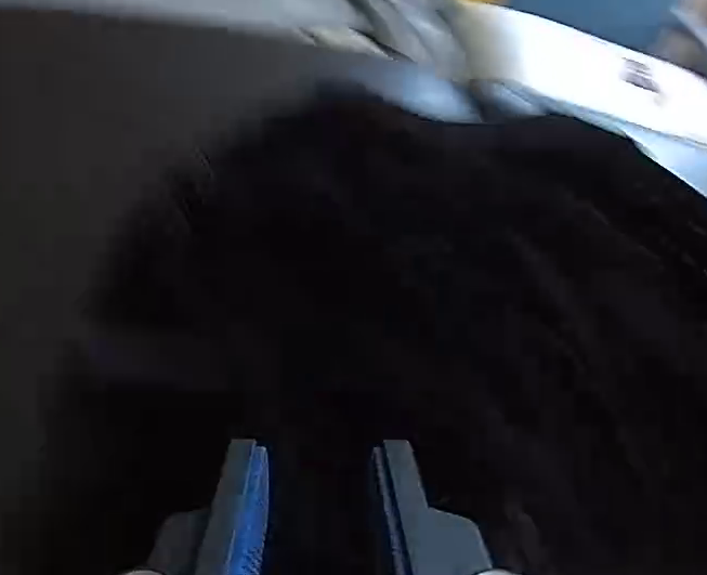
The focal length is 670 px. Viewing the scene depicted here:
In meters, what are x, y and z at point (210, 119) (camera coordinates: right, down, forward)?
(-0.079, -0.093, 0.358)

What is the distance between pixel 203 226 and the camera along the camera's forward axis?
11.44 inches

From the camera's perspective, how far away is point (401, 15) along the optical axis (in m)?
0.732

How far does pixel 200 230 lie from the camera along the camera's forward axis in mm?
289

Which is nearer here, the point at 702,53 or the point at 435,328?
the point at 435,328

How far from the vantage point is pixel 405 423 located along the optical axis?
242 millimetres

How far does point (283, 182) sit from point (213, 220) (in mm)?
43

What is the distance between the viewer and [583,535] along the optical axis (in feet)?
0.765

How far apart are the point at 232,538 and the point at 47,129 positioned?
29.1 cm

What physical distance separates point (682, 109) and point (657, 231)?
58.3cm

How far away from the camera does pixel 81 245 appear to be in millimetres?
270

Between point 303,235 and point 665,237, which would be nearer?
point 303,235

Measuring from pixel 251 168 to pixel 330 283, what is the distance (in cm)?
8.2

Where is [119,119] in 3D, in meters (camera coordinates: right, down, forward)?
(-0.125, -0.090, 0.334)

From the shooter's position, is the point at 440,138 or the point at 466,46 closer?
the point at 440,138

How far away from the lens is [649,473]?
26.1 centimetres

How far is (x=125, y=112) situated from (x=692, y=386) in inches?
12.96

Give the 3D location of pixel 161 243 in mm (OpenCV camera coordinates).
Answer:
(-83, -19, 281)

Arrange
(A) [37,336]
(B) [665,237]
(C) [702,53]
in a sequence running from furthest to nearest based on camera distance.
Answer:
(C) [702,53]
(B) [665,237]
(A) [37,336]

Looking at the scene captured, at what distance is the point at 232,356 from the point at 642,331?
203 mm

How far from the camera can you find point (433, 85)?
18.24 inches

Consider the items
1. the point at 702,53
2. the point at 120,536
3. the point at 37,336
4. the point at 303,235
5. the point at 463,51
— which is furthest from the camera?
the point at 702,53

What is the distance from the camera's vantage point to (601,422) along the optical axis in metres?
0.269
